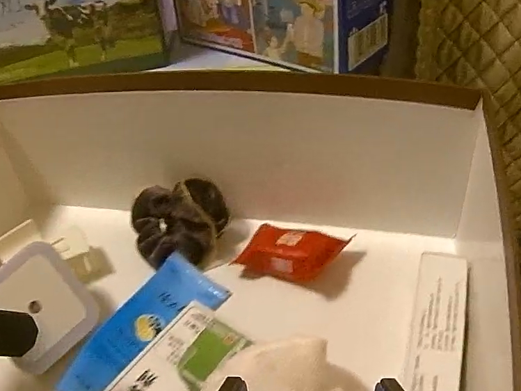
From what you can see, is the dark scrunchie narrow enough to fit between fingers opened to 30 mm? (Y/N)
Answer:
N
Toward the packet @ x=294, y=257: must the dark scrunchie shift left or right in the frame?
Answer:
right
